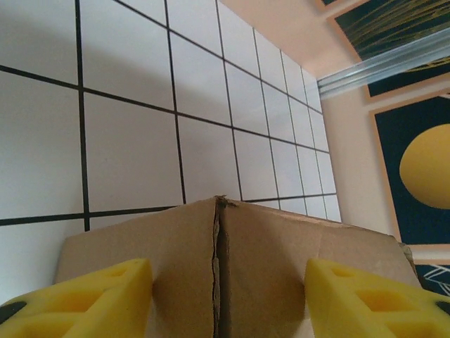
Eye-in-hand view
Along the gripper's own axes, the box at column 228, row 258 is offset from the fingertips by 0.0 cm to the right, 1.5 cm up and 0.9 cm back.
